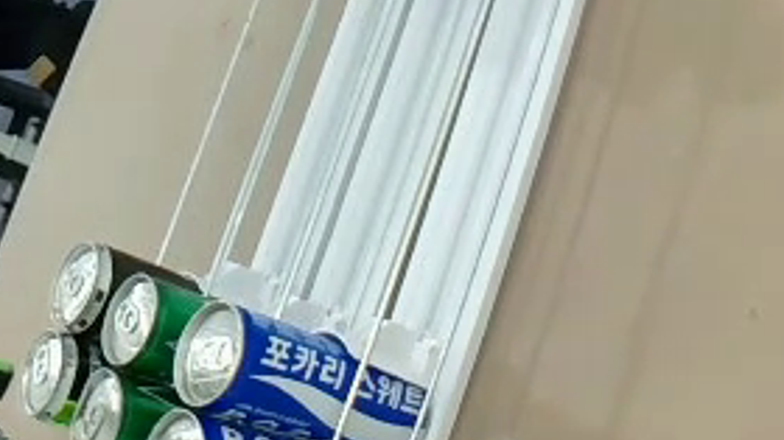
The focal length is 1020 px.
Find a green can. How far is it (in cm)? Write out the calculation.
Pixel: (152, 312)
Opposite edges: (126, 376), (165, 283)
Span in pixels = sqrt((165 - 126)^2 + (376 - 283)^2) = 101 px
True span ≈ 5.3 cm
Depth = focal length * true span / span in pixels = 1020 * 5.3 / 101 = 53.5 cm
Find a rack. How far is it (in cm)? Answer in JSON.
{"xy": [371, 228], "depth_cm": 62.2}
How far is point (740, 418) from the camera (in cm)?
39.9
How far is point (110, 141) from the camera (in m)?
0.97
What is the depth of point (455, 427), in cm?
52.5
